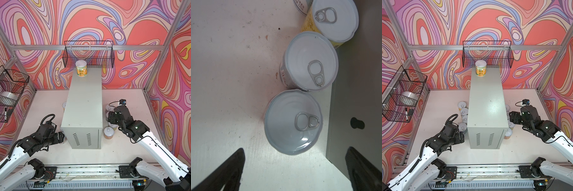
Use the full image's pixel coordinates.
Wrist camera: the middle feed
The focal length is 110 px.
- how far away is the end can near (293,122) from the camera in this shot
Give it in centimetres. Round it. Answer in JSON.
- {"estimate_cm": 13}
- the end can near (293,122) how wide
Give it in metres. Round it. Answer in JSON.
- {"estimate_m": 0.07}
